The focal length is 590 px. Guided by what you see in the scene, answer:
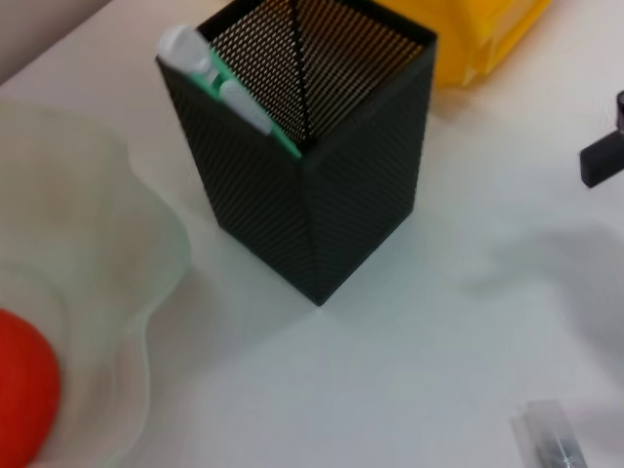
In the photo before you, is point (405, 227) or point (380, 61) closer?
point (380, 61)

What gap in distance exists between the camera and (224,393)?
0.840ft

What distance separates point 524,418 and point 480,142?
0.14m

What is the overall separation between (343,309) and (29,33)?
0.28 metres

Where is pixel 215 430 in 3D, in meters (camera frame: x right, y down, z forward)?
(-0.037, 0.081, 0.248)

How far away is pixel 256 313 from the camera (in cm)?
27.5

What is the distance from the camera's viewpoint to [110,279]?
0.924ft

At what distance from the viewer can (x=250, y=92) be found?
0.26 meters

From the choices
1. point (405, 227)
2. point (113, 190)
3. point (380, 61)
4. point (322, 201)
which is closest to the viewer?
point (322, 201)

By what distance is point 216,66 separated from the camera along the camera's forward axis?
0.22m

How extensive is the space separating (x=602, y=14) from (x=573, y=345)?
0.22m

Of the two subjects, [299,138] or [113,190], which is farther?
[299,138]

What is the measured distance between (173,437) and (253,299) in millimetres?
69

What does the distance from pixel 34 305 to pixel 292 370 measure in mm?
128

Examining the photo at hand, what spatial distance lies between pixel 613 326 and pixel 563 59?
16.3cm

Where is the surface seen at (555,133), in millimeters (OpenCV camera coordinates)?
(132, -55, 316)

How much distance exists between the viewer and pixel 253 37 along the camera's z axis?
0.795 feet

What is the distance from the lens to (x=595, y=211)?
0.29 metres

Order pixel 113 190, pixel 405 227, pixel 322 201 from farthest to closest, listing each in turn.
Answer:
pixel 405 227 > pixel 113 190 > pixel 322 201

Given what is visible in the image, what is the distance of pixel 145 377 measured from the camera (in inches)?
8.03

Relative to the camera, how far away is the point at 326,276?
0.26 metres

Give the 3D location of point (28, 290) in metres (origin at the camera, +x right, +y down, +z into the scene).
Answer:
(-0.133, 0.026, 0.289)

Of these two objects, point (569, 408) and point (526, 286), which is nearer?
point (569, 408)
